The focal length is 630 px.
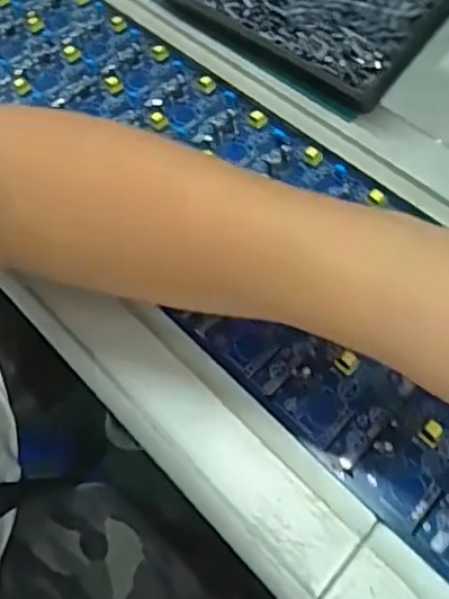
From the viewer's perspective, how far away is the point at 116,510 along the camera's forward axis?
1.599 feet

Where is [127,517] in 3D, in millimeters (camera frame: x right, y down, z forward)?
(-65, 146, 484)

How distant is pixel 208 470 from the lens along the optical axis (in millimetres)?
303

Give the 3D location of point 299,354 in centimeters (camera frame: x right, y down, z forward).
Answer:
(3.9, 2.6, 33.0)

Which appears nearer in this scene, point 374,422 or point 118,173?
point 118,173

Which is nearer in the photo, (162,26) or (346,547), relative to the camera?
(346,547)

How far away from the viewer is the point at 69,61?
445mm

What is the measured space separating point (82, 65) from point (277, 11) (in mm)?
146

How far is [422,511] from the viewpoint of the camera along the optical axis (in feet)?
0.953

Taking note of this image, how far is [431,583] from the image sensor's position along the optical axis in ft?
0.898

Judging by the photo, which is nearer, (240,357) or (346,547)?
(346,547)

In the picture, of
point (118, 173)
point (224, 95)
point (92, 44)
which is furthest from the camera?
point (92, 44)

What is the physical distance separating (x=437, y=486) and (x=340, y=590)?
61mm

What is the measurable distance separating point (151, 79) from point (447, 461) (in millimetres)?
305

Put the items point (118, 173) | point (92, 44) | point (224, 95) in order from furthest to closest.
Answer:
1. point (92, 44)
2. point (224, 95)
3. point (118, 173)

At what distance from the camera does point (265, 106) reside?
40.3cm

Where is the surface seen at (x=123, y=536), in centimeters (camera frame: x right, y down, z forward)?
(-6.5, 15.3, 46.8)

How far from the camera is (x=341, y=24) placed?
389 mm

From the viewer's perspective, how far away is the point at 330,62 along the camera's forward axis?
36.8cm

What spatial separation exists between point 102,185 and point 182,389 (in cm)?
11.1

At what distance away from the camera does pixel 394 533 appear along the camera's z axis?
28.7 cm

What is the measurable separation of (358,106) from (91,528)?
33.2cm

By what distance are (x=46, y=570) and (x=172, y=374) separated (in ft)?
0.644
